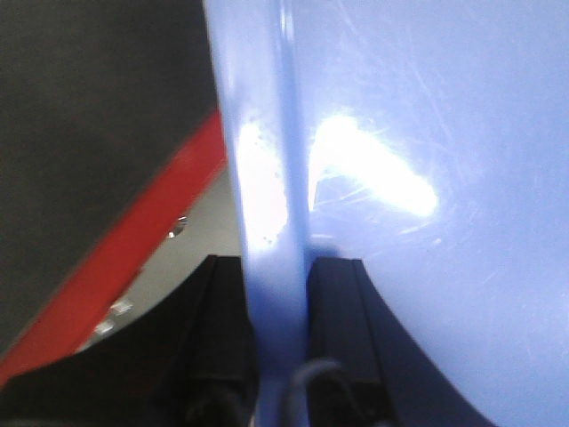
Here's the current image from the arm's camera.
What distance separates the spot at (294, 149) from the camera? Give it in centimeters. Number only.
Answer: 11.1
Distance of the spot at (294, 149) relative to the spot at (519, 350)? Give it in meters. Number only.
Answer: 0.100
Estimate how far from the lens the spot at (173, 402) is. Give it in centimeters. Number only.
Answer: 6.5
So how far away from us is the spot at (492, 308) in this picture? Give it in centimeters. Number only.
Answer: 13.4
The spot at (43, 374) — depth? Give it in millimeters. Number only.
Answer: 62
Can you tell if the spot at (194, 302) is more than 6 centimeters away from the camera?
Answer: yes
